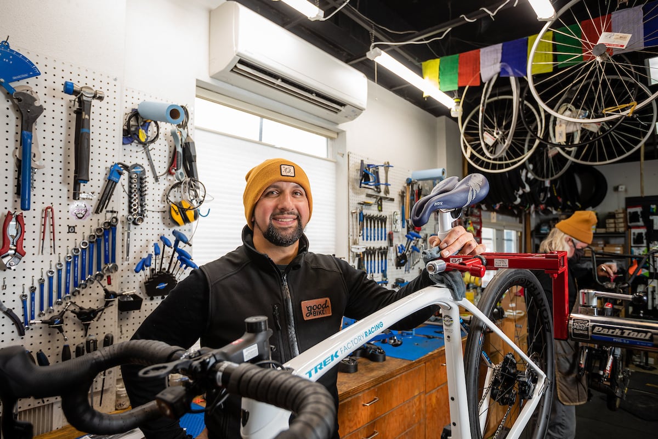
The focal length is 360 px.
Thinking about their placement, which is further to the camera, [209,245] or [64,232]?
[209,245]

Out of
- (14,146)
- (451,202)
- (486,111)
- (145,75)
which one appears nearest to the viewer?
(451,202)

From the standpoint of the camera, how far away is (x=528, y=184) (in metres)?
6.18

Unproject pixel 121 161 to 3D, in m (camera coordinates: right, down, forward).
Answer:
(-1.02, -0.29, 1.79)

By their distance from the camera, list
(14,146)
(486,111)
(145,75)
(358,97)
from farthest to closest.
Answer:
(486,111)
(358,97)
(145,75)
(14,146)

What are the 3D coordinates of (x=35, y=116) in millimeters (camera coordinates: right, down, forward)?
(-1196, -419, 1481)

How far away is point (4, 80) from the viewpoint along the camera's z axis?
4.64 feet

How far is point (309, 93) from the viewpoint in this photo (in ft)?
8.96

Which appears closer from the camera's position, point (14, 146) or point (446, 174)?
point (14, 146)

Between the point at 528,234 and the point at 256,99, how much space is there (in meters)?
7.47

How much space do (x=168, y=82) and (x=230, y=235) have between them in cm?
104

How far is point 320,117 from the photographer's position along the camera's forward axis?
310 cm

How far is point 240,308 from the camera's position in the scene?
1146 mm

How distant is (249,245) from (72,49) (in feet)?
4.18

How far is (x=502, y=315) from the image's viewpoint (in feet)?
8.56

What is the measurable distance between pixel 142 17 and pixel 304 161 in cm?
156

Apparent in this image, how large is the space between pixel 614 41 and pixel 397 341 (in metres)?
2.45

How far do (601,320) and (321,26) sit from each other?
263 cm

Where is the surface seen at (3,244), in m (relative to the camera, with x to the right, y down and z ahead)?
(-1.26, 0.10, 1.40)

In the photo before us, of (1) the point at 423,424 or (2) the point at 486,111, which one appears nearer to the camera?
(1) the point at 423,424

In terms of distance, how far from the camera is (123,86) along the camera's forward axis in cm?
184

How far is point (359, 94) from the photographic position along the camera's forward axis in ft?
9.89

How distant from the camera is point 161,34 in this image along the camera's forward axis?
2.05 meters
